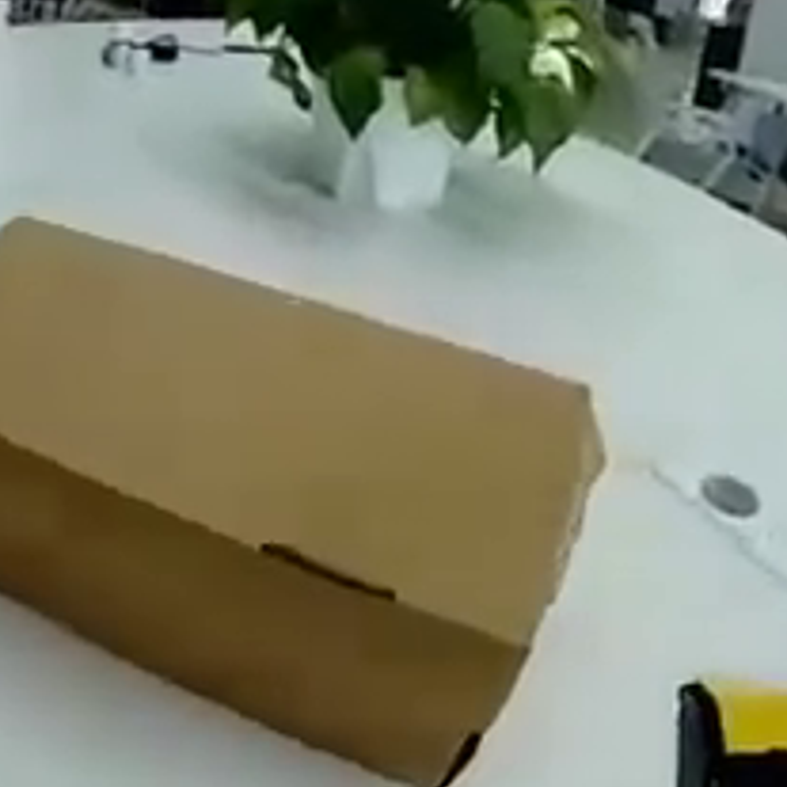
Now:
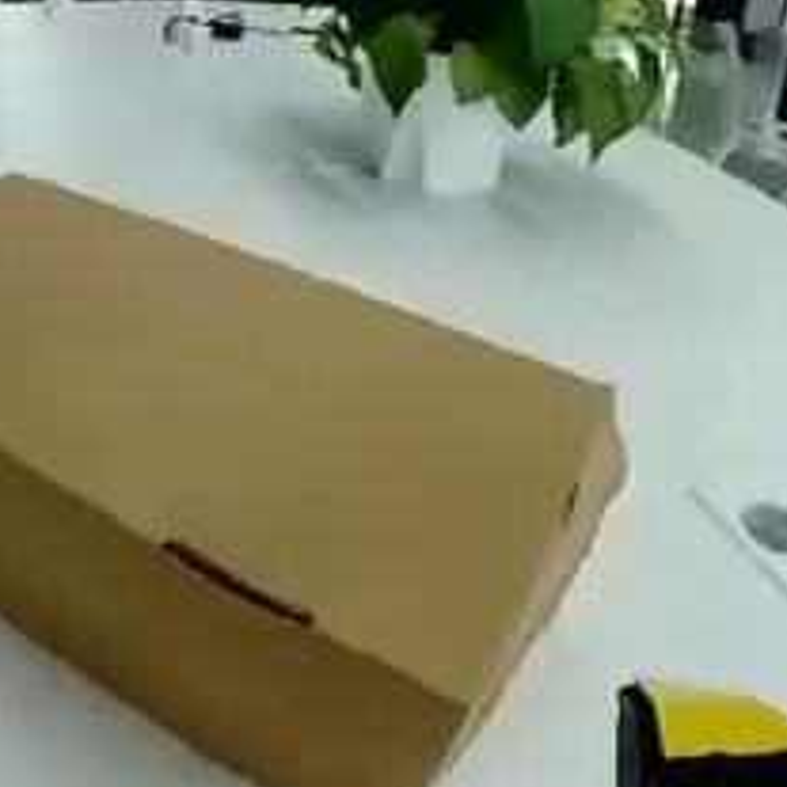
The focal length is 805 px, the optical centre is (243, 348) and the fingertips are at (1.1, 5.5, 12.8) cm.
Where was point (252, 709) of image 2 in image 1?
[316, 681]
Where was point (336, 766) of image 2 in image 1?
[397, 720]
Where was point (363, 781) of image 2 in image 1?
[424, 730]
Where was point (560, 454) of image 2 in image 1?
[556, 447]
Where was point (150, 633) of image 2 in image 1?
[213, 626]
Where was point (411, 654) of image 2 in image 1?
[474, 612]
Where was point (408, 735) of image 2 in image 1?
[472, 684]
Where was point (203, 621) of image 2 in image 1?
[271, 609]
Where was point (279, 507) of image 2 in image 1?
[335, 505]
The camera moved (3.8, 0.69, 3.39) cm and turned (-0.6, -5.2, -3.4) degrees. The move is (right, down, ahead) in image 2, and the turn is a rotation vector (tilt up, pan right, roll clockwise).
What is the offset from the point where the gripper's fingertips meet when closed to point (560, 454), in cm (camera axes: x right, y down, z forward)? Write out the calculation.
In image 1: (556, 447)
Lens distortion: noticeable, but triangulation still works here
Corrected for the turn = (556, 447) rotated by (0.6, 5.2, 3.4) degrees = (636, 464)
Disparity in x = 636 - 560 = 76 px
Pixels from centre = 636 - 243 = 393 px
Depth = (focal length * move right - pixels from centre * move ahead) / disparity = (805 * 3.8 - 393 * 3.39) / 76 = (3059 - 1332.27) / 76 = 1726.73 / 76 = 22.7 cm
Right of the camera ≈ 9.6 cm
Down from the camera ≈ 3.2 cm
Offset = (right, down, depth) - fingertips = (9.6, 3.2, 22.7) - (1.1, 5.5, 12.8) = (8.5, -2.3, 9.9) cm
Between the fingers? no
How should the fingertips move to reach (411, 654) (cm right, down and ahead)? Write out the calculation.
In image 1: (474, 612)
Lens distortion: noticeable, but triangulation still works here
Corrected for the turn = (474, 612) rotated by (0.6, 5.2, 3.4) degrees = (538, 626)
Disparity in x = 538 - 411 = 127 px
Pixels from centre = 538 - 243 = 295 px
Depth = (focal length * move right - pixels from centre * move ahead) / disparity = (805 * 3.8 - 295 * 3.39) / 127 = (3059 - 1000.05) / 127 = 2058.95 / 127 = 16.2 cm
Right of the camera ≈ 3.6 cm
Down from the camera ≈ 6.6 cm
Offset = (right, down, depth) - fingertips = (3.6, 6.6, 16.2) - (1.1, 5.5, 12.8) = (2.5, 1.1, 3.4) cm
Between the fingers? no
